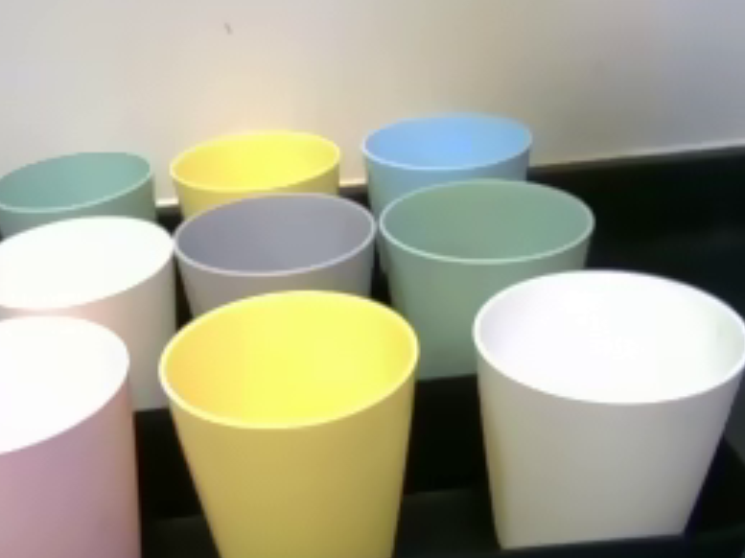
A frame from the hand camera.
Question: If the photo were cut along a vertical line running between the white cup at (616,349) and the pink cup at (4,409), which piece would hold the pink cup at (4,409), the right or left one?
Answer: left

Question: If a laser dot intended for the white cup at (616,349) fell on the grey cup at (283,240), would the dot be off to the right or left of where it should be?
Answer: left

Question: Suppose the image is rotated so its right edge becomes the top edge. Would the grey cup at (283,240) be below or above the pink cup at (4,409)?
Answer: above

